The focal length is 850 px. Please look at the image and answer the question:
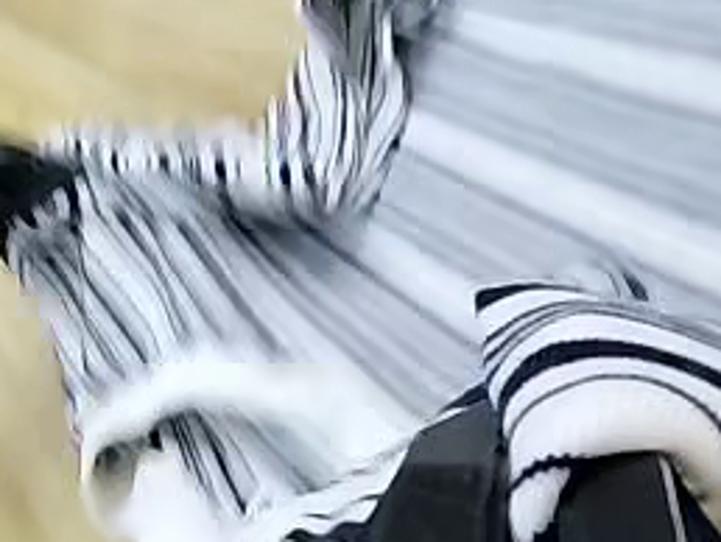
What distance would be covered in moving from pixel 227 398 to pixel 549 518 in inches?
7.51

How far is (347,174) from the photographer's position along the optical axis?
0.28 metres

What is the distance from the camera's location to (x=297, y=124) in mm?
306

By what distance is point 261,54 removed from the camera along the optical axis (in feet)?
1.25

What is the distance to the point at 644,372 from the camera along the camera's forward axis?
72 mm

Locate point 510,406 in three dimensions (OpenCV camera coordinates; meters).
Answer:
(0.013, 0.012, 0.076)

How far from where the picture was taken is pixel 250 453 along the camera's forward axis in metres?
0.24

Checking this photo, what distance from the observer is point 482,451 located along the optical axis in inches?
2.81

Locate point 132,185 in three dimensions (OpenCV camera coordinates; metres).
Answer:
(-0.073, -0.027, 0.312)

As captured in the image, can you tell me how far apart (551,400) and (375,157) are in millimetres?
213

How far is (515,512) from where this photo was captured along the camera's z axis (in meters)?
0.07

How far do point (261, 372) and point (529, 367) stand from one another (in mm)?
180

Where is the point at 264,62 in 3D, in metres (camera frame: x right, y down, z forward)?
(-0.036, -0.083, 0.375)

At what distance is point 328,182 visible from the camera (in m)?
0.28

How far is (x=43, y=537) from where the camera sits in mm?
345

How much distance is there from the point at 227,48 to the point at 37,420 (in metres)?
0.18
